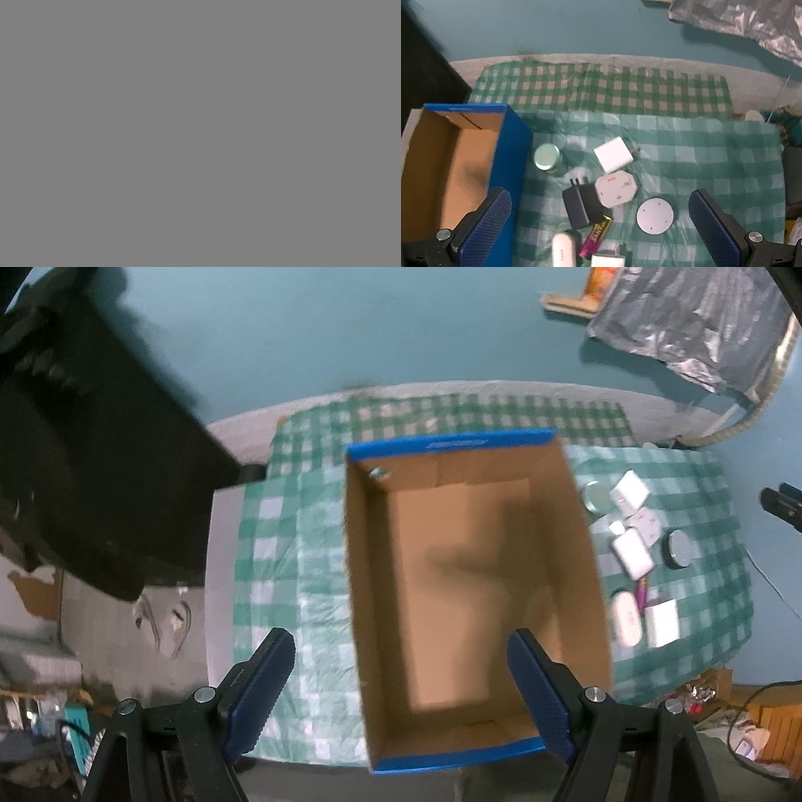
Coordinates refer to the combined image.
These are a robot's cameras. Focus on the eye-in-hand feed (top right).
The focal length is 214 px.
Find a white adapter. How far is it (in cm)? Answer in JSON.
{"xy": [617, 191], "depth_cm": 32.6}
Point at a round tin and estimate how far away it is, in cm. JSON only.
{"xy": [548, 156], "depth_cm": 31.5}
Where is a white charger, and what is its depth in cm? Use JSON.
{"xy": [612, 159], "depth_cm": 34.2}
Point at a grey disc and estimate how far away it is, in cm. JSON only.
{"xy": [656, 215], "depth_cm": 29.7}
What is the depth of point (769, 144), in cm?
33.8
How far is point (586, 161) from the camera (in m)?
0.372
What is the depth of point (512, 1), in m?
0.603
